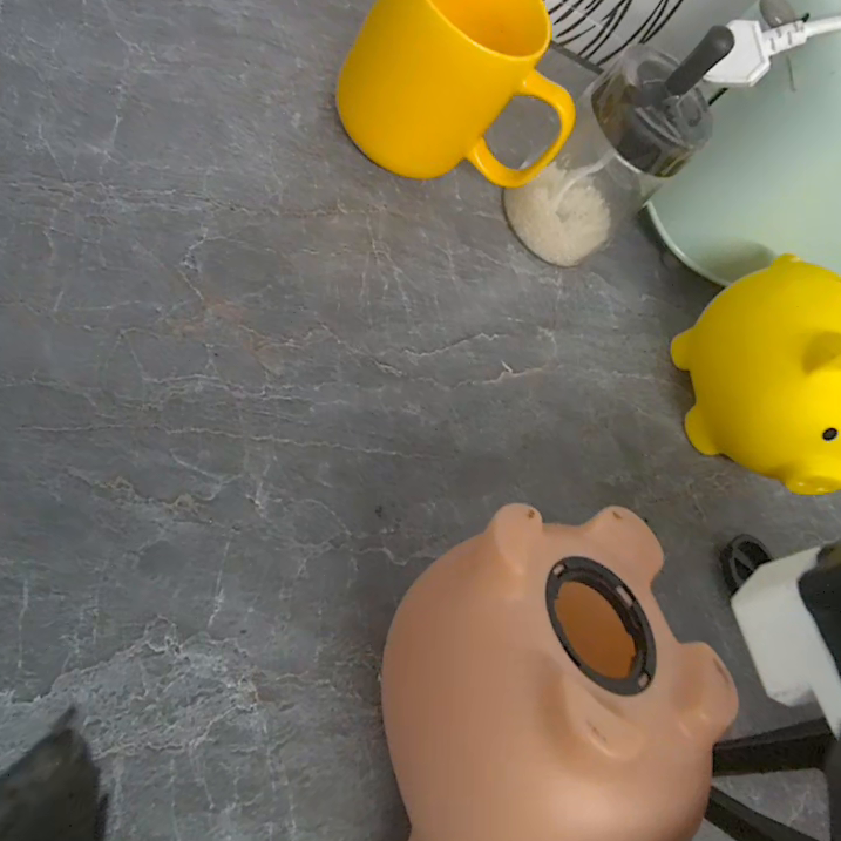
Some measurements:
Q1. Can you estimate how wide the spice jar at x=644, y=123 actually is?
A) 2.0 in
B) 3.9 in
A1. A

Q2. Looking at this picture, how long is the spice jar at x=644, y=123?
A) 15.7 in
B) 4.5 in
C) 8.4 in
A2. B

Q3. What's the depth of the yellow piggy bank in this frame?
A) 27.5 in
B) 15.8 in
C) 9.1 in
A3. B

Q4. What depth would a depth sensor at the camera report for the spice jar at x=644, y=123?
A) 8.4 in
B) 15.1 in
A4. B

